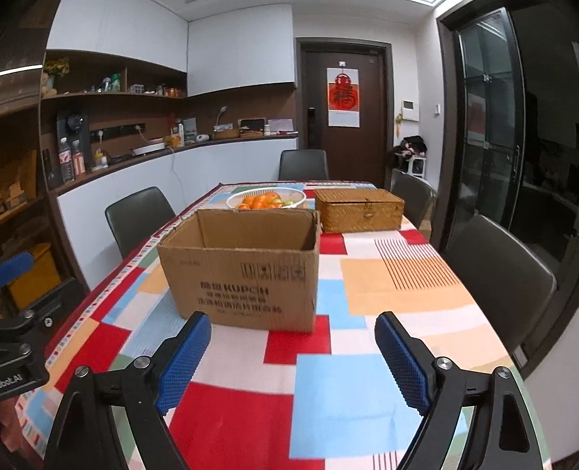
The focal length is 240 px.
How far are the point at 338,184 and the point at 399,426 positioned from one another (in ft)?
3.83

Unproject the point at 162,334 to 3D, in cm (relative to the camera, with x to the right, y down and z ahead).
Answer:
(-21.9, 16.8, 33.8)

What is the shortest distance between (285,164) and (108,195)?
51.13 inches

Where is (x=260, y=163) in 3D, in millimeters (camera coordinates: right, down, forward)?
(-261, -654, 2083)

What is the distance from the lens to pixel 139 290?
1.468ft

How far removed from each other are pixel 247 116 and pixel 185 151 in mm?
779

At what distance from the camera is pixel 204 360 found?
29.9 centimetres

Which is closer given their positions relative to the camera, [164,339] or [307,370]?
[307,370]

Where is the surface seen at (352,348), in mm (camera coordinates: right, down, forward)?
(93, 167, 313)

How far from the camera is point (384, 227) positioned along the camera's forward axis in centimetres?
67.7

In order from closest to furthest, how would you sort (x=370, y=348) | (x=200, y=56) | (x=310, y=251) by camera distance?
(x=310, y=251), (x=370, y=348), (x=200, y=56)

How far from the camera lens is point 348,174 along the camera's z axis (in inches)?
100.14

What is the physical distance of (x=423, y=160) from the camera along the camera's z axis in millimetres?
1938

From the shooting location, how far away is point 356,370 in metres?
0.28

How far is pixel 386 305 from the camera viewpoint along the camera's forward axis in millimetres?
390

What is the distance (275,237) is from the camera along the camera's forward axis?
0.44 meters

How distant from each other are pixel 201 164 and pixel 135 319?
194.3 centimetres

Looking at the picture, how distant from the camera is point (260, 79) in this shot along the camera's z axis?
5.734 feet

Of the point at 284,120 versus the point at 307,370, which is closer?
the point at 307,370

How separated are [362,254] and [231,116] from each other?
219.0 centimetres

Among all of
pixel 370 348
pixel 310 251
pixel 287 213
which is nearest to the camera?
pixel 310 251

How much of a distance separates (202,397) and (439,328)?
1.252 feet
